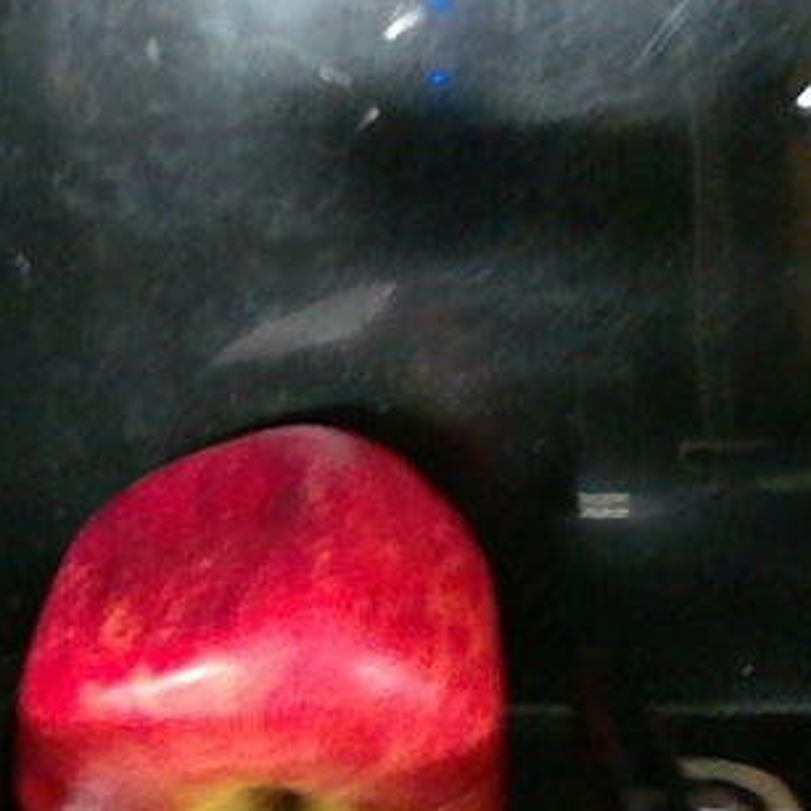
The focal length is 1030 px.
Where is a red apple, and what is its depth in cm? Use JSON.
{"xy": [260, 672], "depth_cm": 12.2}
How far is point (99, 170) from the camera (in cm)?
16.6
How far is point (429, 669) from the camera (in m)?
0.127
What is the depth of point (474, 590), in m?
0.148
